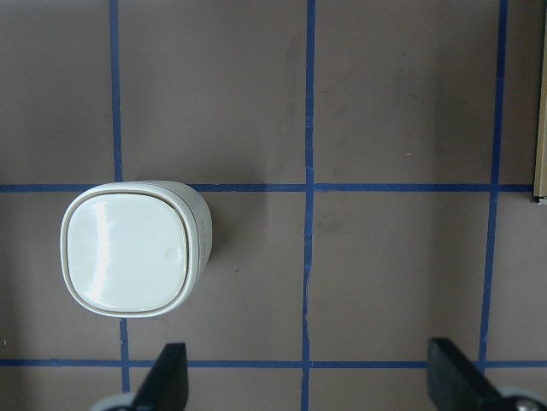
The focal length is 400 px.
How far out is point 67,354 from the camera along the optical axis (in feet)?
1.76

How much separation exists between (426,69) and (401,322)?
327 mm

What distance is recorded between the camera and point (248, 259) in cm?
51.8

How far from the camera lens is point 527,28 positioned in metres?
0.48

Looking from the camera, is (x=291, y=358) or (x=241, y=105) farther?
(x=291, y=358)

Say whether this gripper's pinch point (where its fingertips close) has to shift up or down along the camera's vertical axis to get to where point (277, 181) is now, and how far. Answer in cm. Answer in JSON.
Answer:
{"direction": "up", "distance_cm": 8.8}

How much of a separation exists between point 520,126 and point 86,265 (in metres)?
0.53

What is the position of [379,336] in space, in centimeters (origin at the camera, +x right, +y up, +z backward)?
(13.5, -18.0, -53.1)

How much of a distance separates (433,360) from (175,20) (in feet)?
1.56

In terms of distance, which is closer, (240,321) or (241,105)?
(241,105)

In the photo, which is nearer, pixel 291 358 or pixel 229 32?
pixel 229 32

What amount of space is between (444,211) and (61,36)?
1.729ft

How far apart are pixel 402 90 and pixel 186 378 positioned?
1.457ft

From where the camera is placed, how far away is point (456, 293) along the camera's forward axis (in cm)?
52.3

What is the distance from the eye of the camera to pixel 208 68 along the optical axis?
1.601 ft

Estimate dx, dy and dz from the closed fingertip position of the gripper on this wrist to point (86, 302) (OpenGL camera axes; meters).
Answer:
(-0.198, -0.037, -0.226)

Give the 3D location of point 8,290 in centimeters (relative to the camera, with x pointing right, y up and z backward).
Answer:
(-36.0, -11.7, -52.4)

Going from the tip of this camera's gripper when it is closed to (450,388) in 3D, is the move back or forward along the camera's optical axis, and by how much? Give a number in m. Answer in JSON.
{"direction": "back", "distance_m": 0.033}

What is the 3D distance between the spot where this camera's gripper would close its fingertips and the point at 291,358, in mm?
404

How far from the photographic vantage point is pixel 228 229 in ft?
1.69

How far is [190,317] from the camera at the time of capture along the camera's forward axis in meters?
0.53

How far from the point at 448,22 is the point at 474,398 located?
48.6cm

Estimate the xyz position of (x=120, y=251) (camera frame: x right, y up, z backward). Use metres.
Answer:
(-0.150, -0.046, -0.376)

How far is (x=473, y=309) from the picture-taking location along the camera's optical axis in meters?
0.53

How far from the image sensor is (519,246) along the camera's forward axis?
51.5 cm
